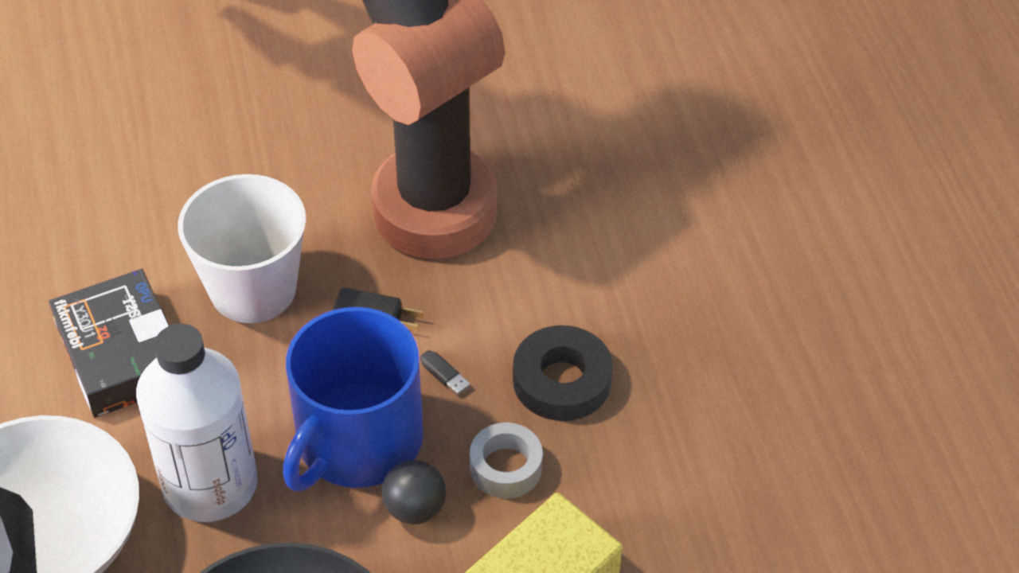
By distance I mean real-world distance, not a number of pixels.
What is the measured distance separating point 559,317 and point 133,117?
39.6cm

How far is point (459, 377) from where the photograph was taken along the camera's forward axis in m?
1.27

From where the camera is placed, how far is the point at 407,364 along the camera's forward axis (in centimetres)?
122.2

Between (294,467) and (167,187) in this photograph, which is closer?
(294,467)

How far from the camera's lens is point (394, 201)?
1.34 meters

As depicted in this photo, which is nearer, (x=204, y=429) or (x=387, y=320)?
(x=204, y=429)

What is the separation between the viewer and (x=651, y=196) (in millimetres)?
1390

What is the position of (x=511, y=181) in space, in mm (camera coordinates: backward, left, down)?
(-1400, -2, -82)

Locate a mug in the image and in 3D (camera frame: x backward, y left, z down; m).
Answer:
(350, 379), at (-1.266, 0.112, 0.066)

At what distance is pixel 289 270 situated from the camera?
1.28 metres

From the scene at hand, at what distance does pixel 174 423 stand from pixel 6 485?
16.5cm

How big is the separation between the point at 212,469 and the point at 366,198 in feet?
1.01

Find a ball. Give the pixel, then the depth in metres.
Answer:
(414, 492), 1.172 metres

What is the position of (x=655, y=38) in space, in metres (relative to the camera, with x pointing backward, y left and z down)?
(-1.503, -0.123, -0.208)

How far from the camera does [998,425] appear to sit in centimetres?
125.6

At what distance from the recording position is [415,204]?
1331 mm

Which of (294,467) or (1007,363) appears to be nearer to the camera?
(294,467)

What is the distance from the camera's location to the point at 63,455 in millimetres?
1211

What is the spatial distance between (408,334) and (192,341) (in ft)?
0.52
